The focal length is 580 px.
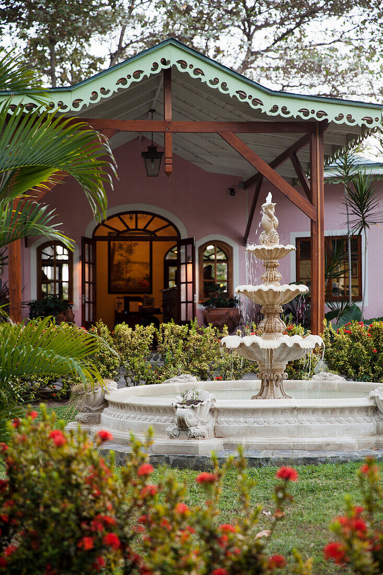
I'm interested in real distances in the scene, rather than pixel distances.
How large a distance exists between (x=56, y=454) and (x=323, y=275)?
6.92 m

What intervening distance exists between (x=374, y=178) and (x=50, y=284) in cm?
747

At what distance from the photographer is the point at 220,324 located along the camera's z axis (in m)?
12.3

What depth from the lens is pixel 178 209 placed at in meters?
13.4

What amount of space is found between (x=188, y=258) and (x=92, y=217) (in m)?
2.42

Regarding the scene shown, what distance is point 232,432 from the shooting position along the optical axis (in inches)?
183

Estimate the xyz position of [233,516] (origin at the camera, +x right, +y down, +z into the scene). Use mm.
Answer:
(238, 1306, 3285)

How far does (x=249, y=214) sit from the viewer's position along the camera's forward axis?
43.0 ft

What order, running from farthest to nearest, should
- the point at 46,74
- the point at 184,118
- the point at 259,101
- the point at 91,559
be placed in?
the point at 46,74 → the point at 184,118 → the point at 259,101 → the point at 91,559

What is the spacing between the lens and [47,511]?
2.07 metres

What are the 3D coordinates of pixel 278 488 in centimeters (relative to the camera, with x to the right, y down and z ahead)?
(31, 71, 204)

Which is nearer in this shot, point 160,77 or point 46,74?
point 160,77

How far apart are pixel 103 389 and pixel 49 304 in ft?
21.1

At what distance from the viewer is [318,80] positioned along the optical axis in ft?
56.9

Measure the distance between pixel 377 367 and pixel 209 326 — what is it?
2354 millimetres

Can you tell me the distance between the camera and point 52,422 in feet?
8.55

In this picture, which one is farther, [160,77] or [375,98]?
[375,98]

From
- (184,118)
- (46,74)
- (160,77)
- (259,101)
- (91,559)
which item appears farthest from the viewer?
(46,74)

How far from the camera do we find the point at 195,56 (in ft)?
26.0

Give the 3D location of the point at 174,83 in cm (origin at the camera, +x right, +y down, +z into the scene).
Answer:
(-28, -332, 941)

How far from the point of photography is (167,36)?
643 inches

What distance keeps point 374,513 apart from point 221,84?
6364mm
